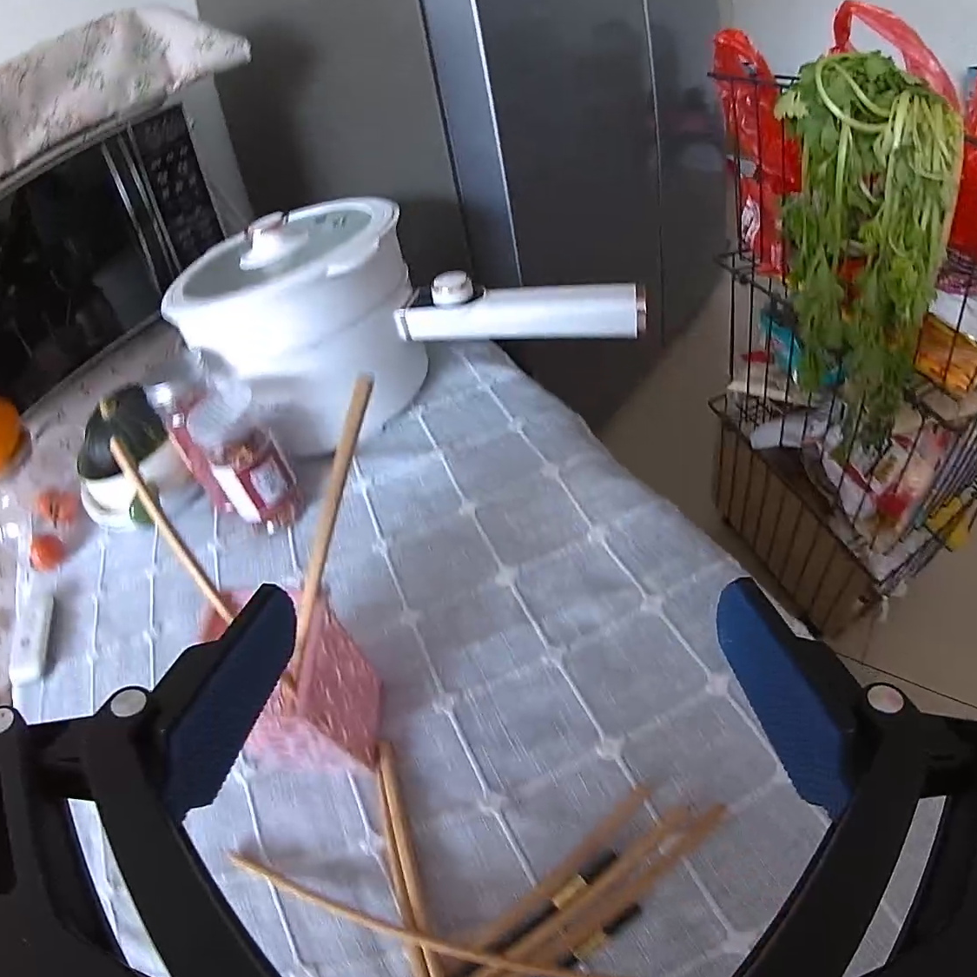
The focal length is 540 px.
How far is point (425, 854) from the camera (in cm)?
22.2
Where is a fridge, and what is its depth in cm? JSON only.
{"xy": [561, 86], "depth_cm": 52.4}
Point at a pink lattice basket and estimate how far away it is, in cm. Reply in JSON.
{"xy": [335, 681], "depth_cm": 24.6}
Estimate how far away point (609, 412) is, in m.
0.90
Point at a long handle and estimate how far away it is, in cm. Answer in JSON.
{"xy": [526, 320], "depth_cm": 42.8}
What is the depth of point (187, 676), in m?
0.07
